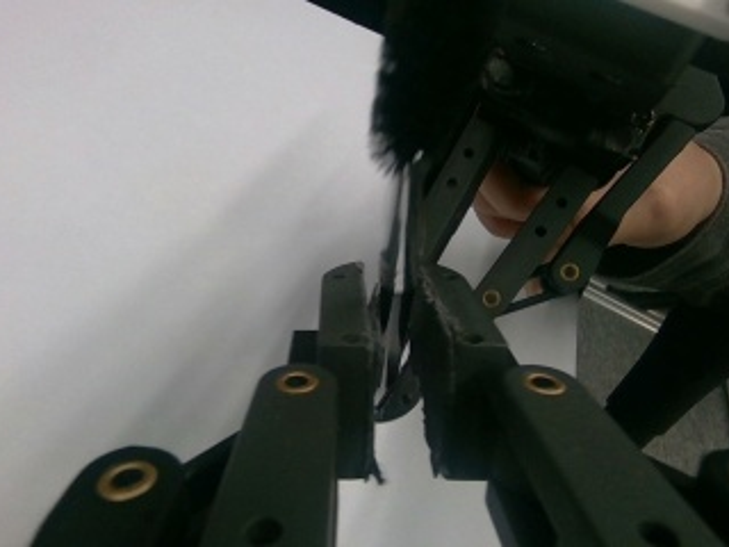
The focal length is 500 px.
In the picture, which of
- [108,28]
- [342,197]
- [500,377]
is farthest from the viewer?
[108,28]

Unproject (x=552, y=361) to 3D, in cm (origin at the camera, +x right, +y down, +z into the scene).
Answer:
(10.2, 4.8, 27.2)

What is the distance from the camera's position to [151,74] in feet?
1.071

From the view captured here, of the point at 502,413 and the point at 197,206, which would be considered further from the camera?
the point at 197,206

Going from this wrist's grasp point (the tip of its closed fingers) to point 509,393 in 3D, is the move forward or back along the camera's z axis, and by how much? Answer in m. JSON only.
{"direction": "back", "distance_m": 0.046}

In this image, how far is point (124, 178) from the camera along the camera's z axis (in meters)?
0.258

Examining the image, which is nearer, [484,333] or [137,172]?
[484,333]

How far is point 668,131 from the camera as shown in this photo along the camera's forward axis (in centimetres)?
14.9

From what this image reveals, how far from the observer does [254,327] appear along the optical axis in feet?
0.739

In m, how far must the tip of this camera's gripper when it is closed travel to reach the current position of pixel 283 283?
0.141

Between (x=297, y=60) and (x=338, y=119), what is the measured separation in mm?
80

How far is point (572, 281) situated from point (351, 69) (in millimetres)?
320

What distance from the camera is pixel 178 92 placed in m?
0.324

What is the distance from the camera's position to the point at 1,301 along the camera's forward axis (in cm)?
19.4

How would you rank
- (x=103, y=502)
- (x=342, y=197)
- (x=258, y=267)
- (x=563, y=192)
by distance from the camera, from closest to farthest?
(x=103, y=502)
(x=563, y=192)
(x=258, y=267)
(x=342, y=197)

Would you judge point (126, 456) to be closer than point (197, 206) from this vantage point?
Yes

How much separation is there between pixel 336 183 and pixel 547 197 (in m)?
0.173

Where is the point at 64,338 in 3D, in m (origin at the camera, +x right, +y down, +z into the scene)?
(-0.120, 0.026, 0.193)

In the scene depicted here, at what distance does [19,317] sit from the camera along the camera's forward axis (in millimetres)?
192

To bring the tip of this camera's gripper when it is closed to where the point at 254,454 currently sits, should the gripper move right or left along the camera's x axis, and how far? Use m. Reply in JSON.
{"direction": "left", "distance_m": 0.018}

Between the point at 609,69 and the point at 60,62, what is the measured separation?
321 mm

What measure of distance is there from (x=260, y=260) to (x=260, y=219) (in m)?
0.030

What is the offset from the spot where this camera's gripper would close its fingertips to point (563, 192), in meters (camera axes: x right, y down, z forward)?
(0.058, -0.033, 0.045)

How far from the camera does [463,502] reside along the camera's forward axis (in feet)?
0.664

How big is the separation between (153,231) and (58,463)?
116 millimetres

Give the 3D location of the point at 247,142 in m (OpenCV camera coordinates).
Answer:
(-0.075, -0.083, 0.311)

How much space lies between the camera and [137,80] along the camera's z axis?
31.7cm
